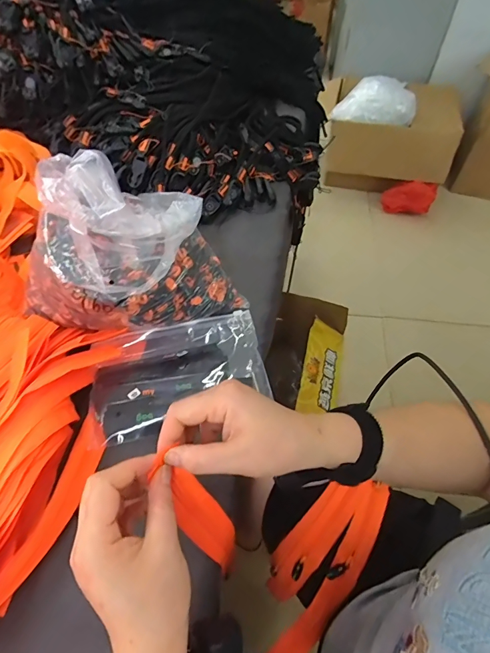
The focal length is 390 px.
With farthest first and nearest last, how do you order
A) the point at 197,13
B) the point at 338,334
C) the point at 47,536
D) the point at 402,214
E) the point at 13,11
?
the point at 402,214 → the point at 338,334 → the point at 197,13 → the point at 13,11 → the point at 47,536

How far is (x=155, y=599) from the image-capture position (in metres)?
0.23

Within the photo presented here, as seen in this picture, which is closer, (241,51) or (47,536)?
(47,536)

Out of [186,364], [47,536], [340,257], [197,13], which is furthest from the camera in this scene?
[340,257]

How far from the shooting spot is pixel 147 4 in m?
0.82

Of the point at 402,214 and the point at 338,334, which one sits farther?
the point at 402,214

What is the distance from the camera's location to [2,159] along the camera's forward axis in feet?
1.83

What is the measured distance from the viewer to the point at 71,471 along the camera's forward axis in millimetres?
383

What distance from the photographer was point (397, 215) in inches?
73.47

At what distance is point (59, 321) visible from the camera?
17.50 inches

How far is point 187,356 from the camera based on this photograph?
45.0 centimetres

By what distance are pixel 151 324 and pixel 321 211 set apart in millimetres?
1782

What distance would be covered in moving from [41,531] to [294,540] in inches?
12.21

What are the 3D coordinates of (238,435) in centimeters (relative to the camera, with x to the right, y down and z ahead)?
(-0.4, 7.6, 27.0)

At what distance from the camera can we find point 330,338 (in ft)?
3.66

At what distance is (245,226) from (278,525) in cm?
44.8

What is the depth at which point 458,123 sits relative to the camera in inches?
65.05

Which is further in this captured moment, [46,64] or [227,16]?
[227,16]

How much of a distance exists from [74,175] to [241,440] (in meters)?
0.23

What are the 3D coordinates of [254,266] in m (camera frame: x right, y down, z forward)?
(0.014, -0.086, 0.558)

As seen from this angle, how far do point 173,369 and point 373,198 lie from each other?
5.762ft

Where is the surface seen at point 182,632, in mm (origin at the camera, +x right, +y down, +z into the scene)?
(-38, 184, 233)

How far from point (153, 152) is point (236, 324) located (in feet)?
1.01
